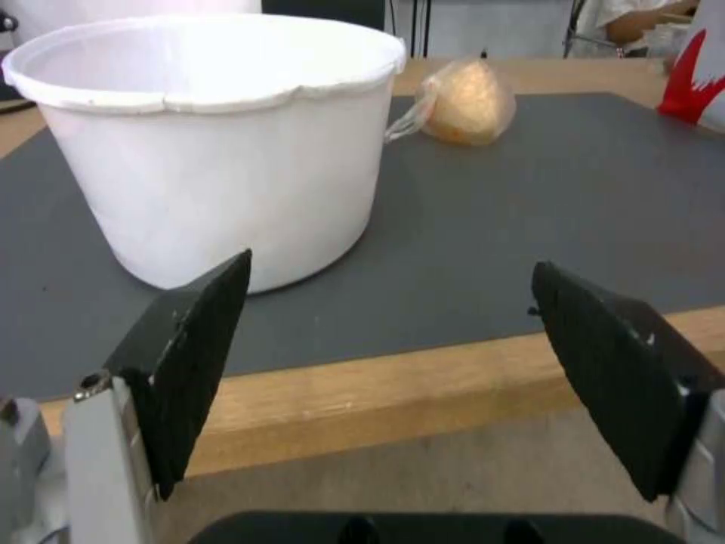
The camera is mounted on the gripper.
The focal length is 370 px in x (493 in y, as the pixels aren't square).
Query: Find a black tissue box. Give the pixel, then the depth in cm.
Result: I'd need a view that shows the black tissue box, and this one doesn't.
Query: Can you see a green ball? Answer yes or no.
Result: No.
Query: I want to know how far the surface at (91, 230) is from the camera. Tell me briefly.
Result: 25 centimeters.
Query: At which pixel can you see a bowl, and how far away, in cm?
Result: (218, 137), 15 centimeters
